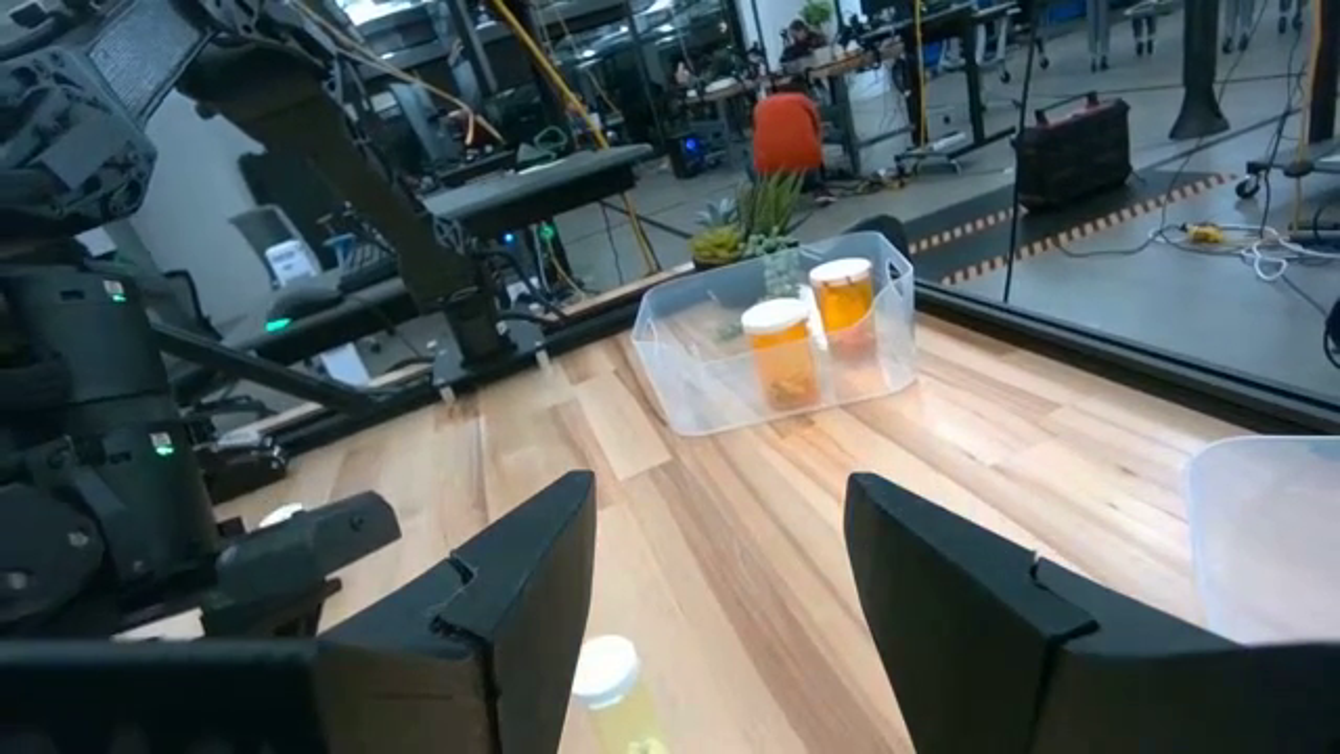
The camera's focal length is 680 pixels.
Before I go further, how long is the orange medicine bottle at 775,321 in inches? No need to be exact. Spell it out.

Three inches

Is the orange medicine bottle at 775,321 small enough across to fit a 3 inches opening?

Yep

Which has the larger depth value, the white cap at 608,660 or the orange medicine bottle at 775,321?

The orange medicine bottle

